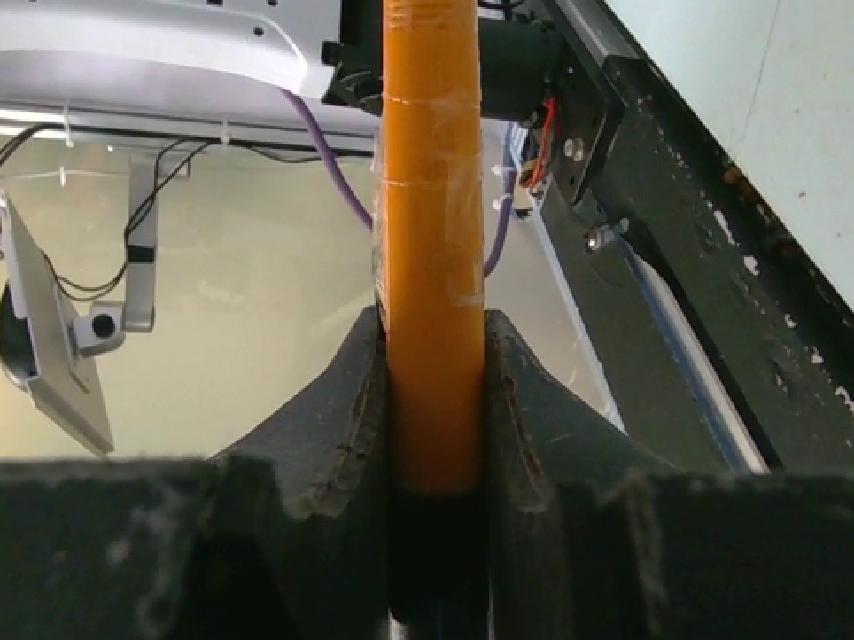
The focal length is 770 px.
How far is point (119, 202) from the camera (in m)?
0.846
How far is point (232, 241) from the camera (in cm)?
134.3
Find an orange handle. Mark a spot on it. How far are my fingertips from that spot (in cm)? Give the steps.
Where the fingertips would meet: pixel (440, 321), depth ~ 14.9 cm
Orange handle: pixel (429, 144), depth ~ 10.3 cm
Forward = object depth - fingertip depth = 10.3 - 14.9 = -4.6 cm
Right of the fingertips ~ -0.1 cm
Down from the fingertips ~ -2.9 cm
Total distance = sqrt(forward**2 + right**2 + down**2) = sqrt((-4.6)**2 + (-0.1)**2 + (-2.9)**2) = 5.4 cm
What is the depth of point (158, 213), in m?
0.869
